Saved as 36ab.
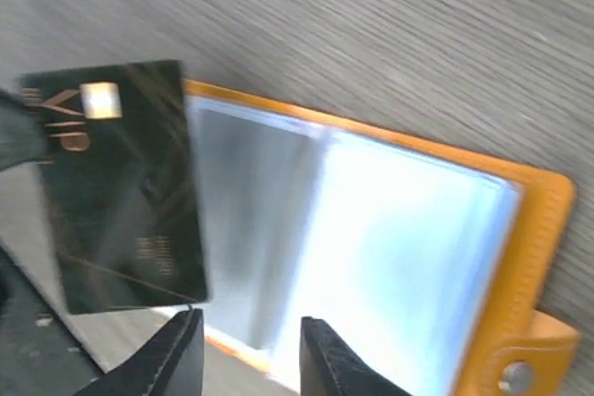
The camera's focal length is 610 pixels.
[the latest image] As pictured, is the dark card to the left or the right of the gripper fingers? Left.
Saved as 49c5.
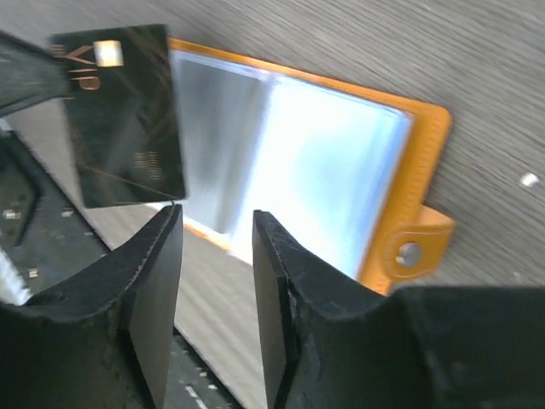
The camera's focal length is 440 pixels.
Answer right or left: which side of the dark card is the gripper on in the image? Right.
